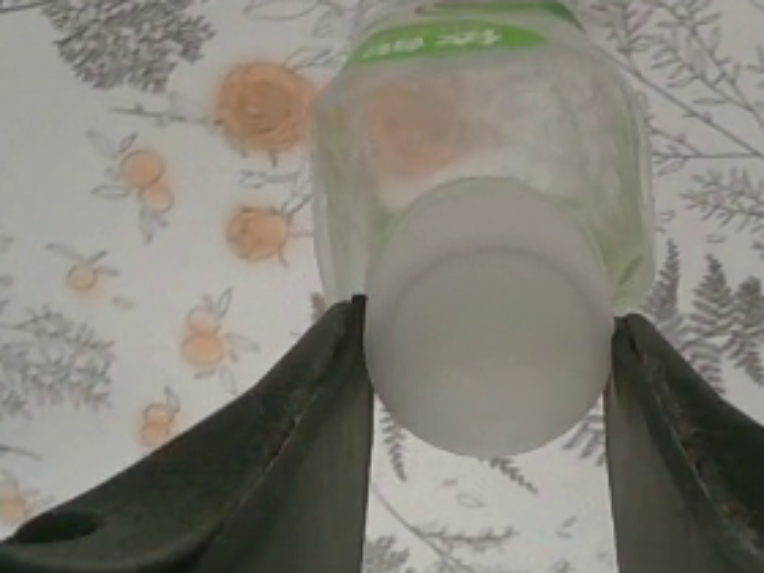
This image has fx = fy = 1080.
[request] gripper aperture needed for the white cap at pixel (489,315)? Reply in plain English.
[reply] A grasp on the white cap at pixel (489,315) requires a jaw opening of about 3 cm.
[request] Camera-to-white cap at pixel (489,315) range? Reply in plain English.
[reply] From the look of it, the white cap at pixel (489,315) is 13 cm from the camera.
